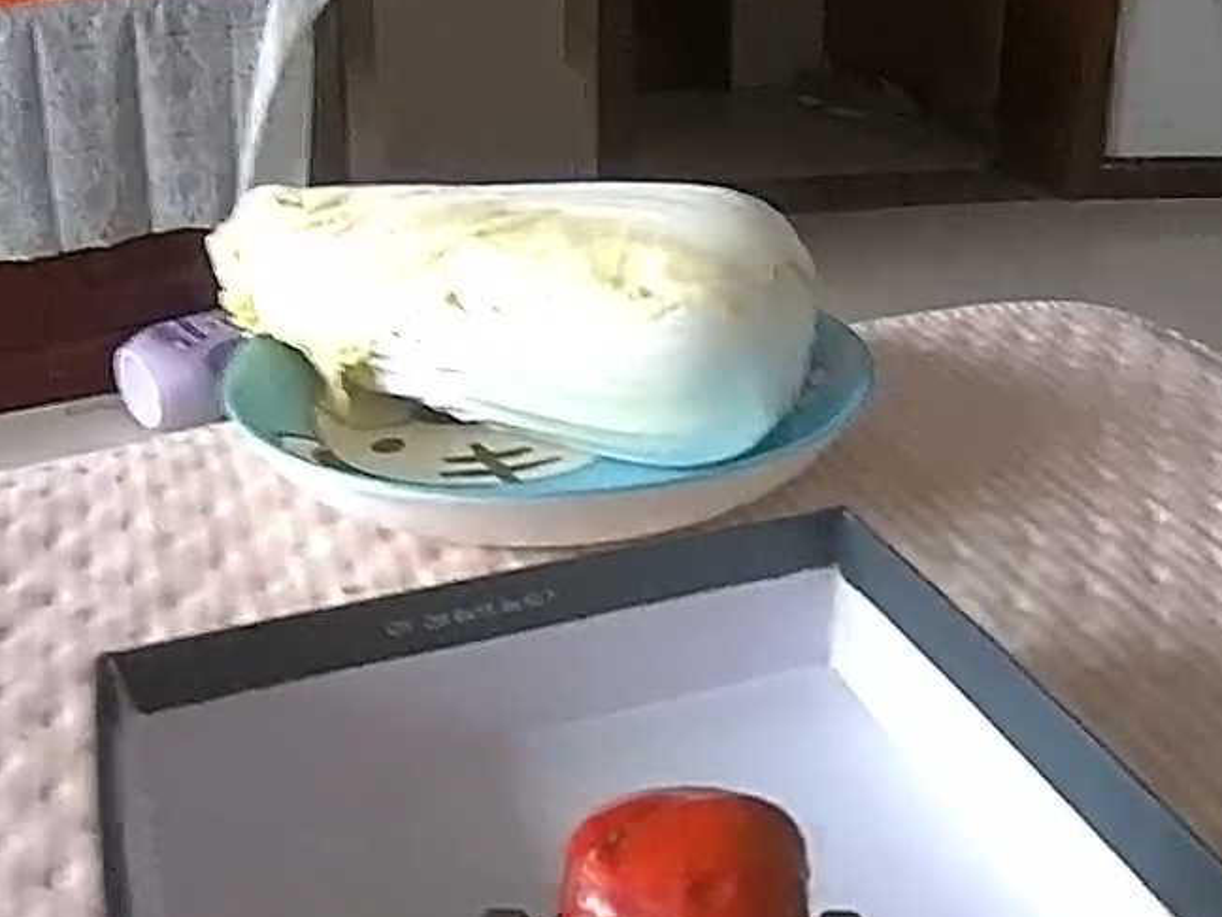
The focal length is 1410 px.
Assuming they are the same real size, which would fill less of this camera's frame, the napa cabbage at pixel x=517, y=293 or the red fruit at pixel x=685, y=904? the napa cabbage
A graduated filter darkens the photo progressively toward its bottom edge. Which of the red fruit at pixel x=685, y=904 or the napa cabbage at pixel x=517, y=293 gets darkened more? the red fruit
